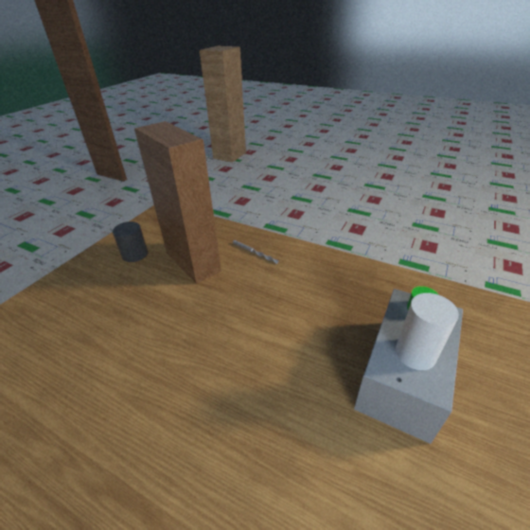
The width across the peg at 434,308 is 3 cm.
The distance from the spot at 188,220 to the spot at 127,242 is 12 cm.
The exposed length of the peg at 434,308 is 5 cm.
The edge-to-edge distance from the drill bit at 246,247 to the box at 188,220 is 5 cm.
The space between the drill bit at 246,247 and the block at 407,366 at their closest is 15 cm.
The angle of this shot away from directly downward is 51 degrees.
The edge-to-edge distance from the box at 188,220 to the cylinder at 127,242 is 3 cm.
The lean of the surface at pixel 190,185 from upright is 0 degrees.
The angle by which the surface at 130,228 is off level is 1 degree.
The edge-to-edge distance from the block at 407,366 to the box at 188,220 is 21 cm.
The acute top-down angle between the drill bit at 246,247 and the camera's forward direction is 51 degrees.
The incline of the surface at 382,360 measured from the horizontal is 0 degrees.
